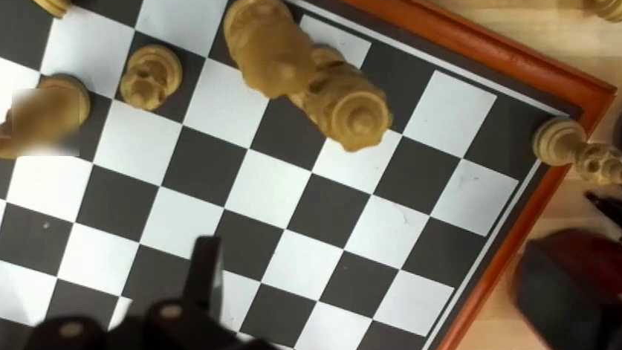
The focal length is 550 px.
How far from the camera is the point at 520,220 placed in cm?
34.5

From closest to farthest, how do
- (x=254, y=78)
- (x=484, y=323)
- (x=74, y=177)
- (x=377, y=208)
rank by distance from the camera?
(x=254, y=78)
(x=74, y=177)
(x=377, y=208)
(x=484, y=323)

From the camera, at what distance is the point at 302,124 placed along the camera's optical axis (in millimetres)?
309

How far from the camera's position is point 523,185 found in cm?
33.7

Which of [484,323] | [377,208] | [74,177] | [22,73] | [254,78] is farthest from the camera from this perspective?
[484,323]

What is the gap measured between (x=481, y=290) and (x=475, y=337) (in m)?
0.051

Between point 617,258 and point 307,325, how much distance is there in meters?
0.194

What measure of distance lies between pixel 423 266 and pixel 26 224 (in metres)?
0.243

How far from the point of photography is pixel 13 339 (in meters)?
0.336

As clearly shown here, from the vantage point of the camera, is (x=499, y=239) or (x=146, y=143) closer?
(x=146, y=143)

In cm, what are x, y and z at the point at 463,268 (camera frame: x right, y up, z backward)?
(9.6, -6.0, -35.2)

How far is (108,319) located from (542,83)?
0.297 metres

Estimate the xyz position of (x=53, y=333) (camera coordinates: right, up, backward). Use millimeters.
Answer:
(-49, -30, -99)

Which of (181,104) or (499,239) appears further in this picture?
(499,239)

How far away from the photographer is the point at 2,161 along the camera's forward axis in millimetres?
296

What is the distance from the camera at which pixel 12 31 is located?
0.274m

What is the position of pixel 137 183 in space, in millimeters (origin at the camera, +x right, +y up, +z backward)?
(-101, -5, -310)

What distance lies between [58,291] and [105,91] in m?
0.132

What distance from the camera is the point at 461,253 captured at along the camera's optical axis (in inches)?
13.70

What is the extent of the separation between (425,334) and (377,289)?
0.164 feet

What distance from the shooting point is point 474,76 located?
311 mm

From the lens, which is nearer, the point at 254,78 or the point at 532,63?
the point at 254,78

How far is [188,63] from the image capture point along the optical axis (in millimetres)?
291
